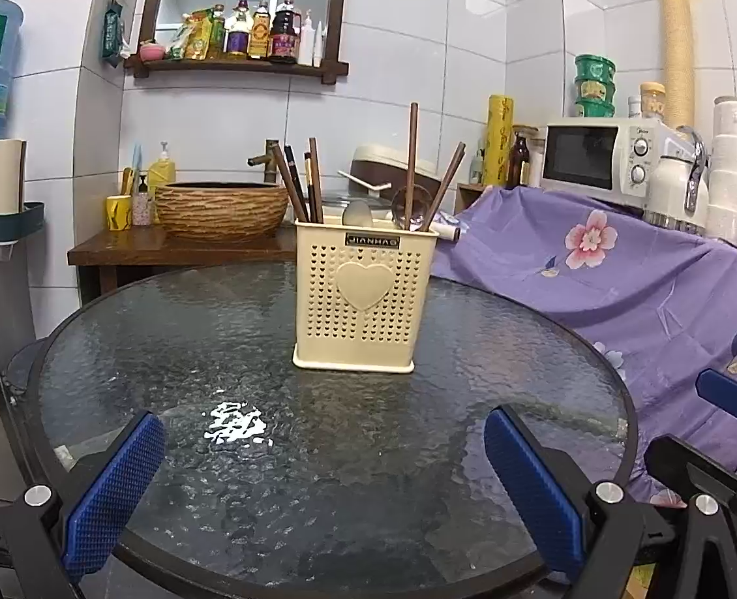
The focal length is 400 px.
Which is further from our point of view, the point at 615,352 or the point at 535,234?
the point at 535,234

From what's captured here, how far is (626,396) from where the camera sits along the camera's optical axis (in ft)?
1.383

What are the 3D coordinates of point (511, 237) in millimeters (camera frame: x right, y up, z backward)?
(431, 181, -1137)

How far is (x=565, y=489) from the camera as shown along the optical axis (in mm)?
74

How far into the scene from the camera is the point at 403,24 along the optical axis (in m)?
1.283

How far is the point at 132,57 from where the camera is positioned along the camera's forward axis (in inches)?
38.71

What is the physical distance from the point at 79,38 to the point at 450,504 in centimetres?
120.9

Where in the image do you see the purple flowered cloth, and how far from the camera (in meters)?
(652, 281), 0.693 meters

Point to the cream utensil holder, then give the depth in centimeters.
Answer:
(362, 301), 40.9 centimeters

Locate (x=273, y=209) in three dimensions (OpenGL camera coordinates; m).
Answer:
(-0.250, 0.239, -1.025)

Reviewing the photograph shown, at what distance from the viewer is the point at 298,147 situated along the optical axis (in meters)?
1.333

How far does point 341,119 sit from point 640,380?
1.242 metres

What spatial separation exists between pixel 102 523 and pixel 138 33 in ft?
5.022

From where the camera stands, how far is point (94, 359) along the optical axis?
14.62 inches

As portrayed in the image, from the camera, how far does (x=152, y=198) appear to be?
1.094 metres

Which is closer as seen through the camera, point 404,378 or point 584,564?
point 584,564

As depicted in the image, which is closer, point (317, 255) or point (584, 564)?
point (584, 564)

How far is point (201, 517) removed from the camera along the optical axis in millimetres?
216

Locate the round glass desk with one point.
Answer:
(260, 476)

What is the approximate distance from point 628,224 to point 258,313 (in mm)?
847
